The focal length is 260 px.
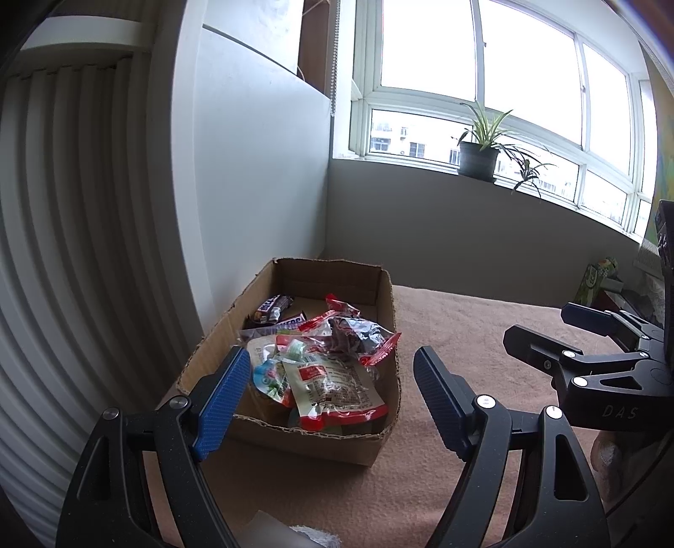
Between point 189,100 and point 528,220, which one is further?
point 528,220

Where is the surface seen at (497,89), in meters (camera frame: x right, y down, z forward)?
(1.015, -1.168, 1.020)

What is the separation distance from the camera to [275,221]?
0.48 metres

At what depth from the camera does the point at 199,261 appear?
26.4cm

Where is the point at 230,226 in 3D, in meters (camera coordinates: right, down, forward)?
(-0.139, -0.073, 0.331)

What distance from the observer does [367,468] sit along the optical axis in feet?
0.55

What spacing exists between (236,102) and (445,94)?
57.58 inches

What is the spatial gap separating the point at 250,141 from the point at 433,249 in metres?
0.69

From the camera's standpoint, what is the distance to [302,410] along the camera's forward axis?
6.71 inches

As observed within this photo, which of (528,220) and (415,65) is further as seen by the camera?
(415,65)

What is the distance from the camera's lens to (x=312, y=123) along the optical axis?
567 millimetres

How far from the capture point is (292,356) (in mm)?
205

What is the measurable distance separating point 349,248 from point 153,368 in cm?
71.2

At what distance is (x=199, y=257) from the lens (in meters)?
0.26

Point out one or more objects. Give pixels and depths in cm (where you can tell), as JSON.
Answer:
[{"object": "red label", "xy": [313, 374], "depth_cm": 19.7}, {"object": "open box", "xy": [381, 295]}]

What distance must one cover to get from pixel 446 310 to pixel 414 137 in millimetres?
1345

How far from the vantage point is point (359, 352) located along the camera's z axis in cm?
21.4

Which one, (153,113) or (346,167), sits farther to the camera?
(346,167)
